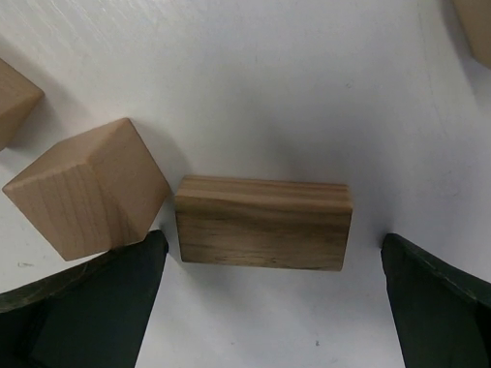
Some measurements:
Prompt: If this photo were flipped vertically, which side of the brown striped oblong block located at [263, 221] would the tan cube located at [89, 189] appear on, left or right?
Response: left

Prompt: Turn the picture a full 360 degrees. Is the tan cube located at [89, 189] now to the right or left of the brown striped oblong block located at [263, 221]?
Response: left

